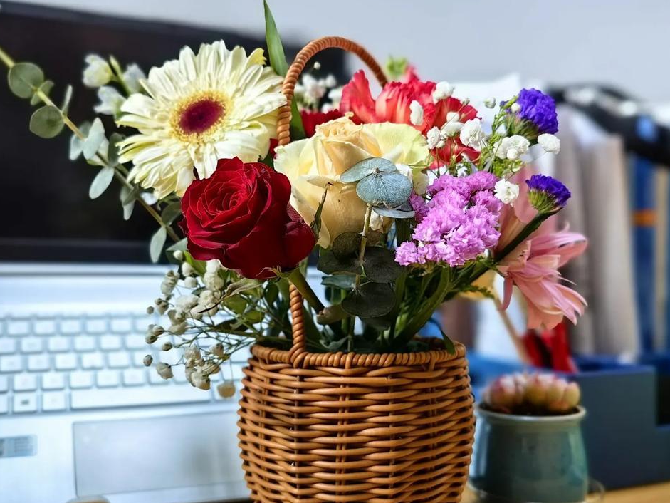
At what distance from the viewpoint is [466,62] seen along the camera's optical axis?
4.58 ft

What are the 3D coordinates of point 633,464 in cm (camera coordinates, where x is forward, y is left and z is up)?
(63, -26, -19)

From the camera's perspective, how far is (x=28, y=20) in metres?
0.70

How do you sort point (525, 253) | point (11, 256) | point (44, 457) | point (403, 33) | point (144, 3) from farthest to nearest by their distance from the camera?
point (403, 33)
point (144, 3)
point (11, 256)
point (44, 457)
point (525, 253)

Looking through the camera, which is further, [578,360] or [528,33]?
[528,33]

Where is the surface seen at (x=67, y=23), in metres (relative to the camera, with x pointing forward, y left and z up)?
(0.72, 0.27, 0.23)

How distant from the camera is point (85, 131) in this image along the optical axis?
60 cm

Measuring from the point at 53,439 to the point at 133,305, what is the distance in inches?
6.1

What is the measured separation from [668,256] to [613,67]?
1.70 ft

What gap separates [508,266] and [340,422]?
0.14 metres

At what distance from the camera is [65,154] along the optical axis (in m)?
0.71

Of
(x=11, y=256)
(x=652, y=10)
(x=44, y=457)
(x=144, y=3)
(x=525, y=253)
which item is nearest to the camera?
(x=525, y=253)

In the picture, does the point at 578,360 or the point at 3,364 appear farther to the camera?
the point at 578,360

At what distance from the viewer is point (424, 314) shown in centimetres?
44

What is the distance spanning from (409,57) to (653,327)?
0.65m

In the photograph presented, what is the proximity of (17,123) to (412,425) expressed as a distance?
511 millimetres

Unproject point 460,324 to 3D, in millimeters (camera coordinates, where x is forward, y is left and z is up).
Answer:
(1123, -198, -115)

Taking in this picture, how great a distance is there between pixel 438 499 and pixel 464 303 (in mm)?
691

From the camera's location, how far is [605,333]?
1.18 meters

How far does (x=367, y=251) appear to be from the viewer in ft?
1.32

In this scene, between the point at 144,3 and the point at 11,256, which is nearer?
the point at 11,256

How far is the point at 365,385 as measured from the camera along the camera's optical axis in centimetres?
41

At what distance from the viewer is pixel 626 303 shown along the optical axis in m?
1.16
